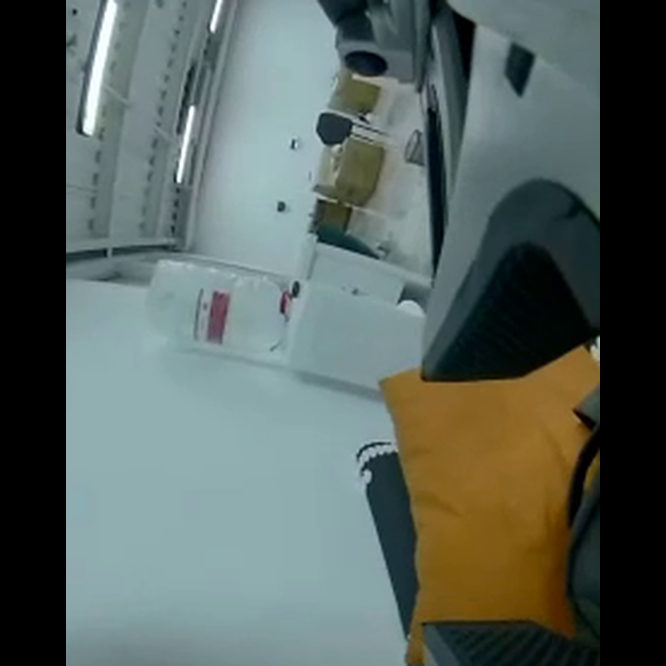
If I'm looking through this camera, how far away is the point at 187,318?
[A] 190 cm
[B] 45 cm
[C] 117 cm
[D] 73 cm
C
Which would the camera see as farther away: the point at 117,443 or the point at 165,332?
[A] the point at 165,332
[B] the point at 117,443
A
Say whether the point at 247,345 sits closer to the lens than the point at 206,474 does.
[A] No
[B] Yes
A
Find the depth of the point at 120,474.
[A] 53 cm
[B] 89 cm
A
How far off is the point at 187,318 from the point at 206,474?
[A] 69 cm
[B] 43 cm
A
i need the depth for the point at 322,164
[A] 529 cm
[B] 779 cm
A
